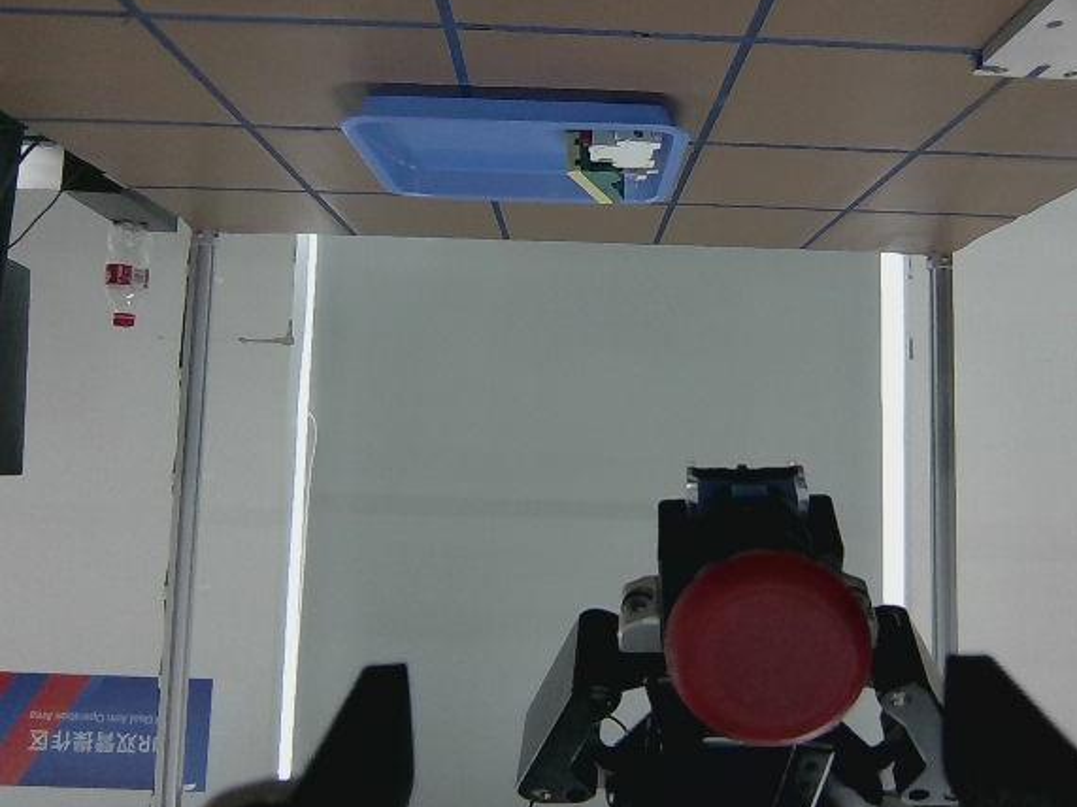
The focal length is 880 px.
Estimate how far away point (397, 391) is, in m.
2.50
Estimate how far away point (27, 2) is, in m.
0.66
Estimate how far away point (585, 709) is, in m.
0.25
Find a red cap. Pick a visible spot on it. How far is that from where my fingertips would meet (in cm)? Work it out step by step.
Where the fingertips would meet: at (671, 677), depth: about 16.0 cm
Red cap: at (768, 636), depth: about 18.5 cm
Ahead = object depth - fingertip depth = 18.5 - 16.0 = 2.5 cm
Right of the fingertips: about 2.2 cm
Down from the fingertips: about 0.0 cm
Total distance = sqrt(ahead^2 + right^2 + down^2) = sqrt(2.5^2 + 2.2^2 + 0.0^2) = 3.3 cm
